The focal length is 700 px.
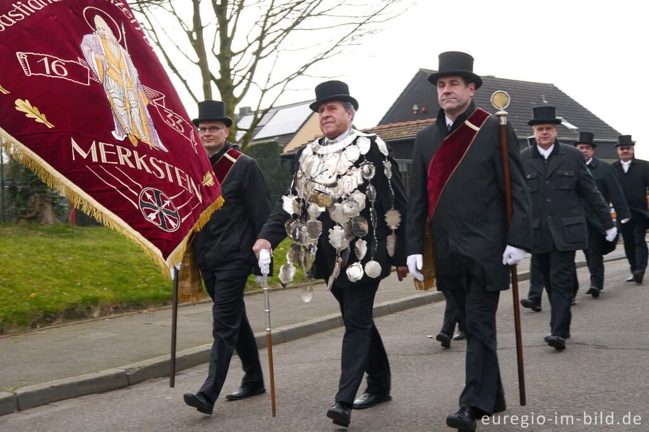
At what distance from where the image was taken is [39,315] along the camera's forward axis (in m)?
7.98

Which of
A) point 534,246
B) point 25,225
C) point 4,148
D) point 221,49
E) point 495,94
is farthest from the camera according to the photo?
point 221,49

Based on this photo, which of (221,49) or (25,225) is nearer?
(25,225)

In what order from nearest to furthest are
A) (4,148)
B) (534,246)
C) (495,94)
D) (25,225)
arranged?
(4,148) → (495,94) → (534,246) → (25,225)

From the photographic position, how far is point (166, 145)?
4617 millimetres

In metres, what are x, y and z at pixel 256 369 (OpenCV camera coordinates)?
(-0.51, 1.16, 5.27)

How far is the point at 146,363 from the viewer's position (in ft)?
20.3

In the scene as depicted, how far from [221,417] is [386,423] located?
1.13m

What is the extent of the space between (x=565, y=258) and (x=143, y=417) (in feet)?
13.2

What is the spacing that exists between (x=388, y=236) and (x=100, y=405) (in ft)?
8.54

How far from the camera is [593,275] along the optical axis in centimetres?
954

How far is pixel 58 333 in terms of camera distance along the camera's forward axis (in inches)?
298

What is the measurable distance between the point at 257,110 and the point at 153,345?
882 cm

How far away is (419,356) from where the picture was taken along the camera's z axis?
634 centimetres

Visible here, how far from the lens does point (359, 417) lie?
4520 mm

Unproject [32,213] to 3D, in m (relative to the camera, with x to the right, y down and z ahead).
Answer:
(-4.98, -0.05, 11.95)

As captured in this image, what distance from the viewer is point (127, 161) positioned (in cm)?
432

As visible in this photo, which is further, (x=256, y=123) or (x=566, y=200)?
(x=256, y=123)

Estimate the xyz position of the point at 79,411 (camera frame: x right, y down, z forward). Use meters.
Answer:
(-1.81, 1.44, 5.16)

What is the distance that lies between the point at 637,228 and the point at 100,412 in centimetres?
862

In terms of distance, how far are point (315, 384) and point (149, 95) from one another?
8.34 ft

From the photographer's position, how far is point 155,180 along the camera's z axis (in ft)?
14.6

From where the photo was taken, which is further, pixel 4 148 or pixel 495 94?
pixel 495 94
